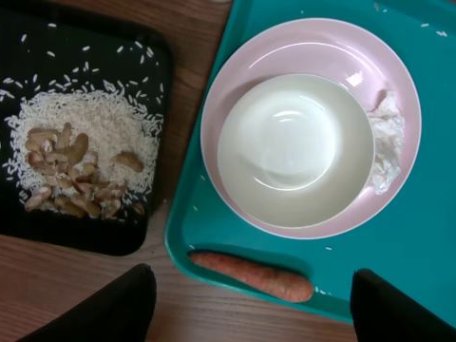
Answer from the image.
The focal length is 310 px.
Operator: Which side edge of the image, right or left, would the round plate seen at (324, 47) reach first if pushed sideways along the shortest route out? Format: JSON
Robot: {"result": "right"}
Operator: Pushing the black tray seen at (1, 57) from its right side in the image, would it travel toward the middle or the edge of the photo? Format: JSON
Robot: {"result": "the edge"}
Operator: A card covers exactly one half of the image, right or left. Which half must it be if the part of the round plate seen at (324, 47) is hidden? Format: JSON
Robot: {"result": "right"}
